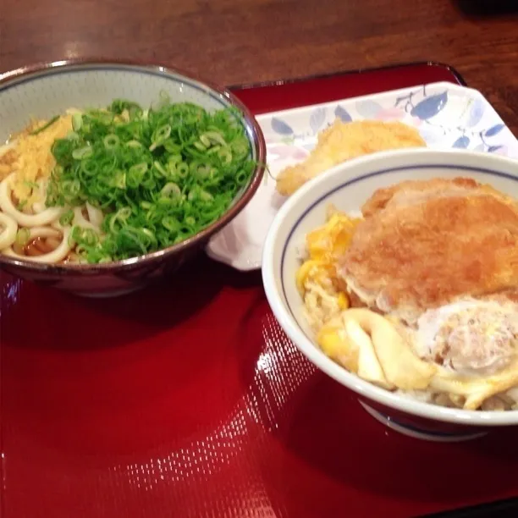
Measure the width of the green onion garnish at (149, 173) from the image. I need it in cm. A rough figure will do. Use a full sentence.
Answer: The green onion garnish at (149, 173) is roughly 9cm across.
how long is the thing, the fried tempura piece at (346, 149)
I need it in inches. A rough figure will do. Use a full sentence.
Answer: Physically, the fried tempura piece at (346, 149) is about 4in in length.
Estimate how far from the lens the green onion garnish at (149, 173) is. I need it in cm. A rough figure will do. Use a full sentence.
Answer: In this image, the depth of the green onion garnish at (149, 173) is roughly 55cm.
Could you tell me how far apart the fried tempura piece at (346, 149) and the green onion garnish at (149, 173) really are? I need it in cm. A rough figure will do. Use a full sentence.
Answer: The straight-line distance between the fried tempura piece at (346, 149) and the green onion garnish at (149, 173) is 13cm.
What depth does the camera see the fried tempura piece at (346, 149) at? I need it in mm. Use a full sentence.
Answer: Seen from the camera, the fried tempura piece at (346, 149) lies at a depth of 607mm.
